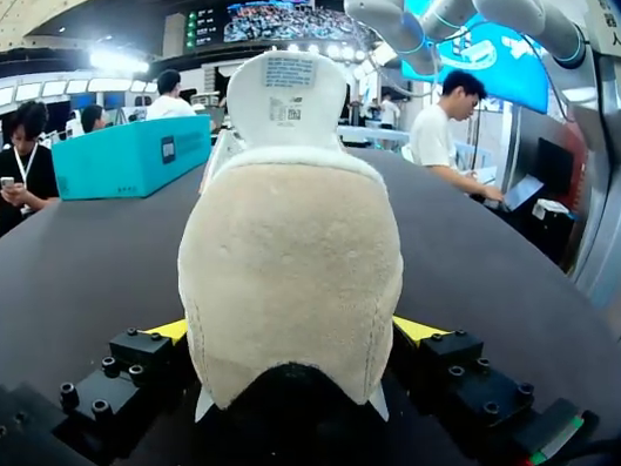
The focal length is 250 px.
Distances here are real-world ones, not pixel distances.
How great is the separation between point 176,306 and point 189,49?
21.630ft

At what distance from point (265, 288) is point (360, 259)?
22mm

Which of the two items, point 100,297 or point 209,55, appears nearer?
point 100,297

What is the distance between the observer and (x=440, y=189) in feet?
1.59

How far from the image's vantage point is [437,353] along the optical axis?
0.208ft

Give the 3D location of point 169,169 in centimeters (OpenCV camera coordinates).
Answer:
(-29.2, -13.1, 44.5)

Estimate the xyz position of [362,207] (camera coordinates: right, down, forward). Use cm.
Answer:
(1.1, -0.6, 5.4)

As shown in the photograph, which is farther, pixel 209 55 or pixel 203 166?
pixel 209 55

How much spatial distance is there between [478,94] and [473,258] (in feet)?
4.08

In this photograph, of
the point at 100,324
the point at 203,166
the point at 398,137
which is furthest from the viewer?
the point at 398,137

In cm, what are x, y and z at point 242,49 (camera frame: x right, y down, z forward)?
(-156.0, -433.1, 454.6)

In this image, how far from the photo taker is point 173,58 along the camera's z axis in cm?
427.4

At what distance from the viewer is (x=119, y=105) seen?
394.0 centimetres

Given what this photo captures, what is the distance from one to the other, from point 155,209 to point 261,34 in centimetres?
610.1

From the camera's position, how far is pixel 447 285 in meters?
0.20

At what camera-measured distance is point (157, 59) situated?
4.15 meters

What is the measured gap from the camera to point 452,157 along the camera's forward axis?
3.496 ft

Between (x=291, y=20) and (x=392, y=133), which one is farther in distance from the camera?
(x=291, y=20)

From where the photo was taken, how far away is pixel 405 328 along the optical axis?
0.09 m

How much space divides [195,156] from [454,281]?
1.997 ft

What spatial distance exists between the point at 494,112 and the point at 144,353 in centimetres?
346.0

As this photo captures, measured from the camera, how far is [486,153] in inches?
74.59

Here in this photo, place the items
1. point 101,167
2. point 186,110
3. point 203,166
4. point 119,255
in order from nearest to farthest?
point 119,255, point 101,167, point 203,166, point 186,110
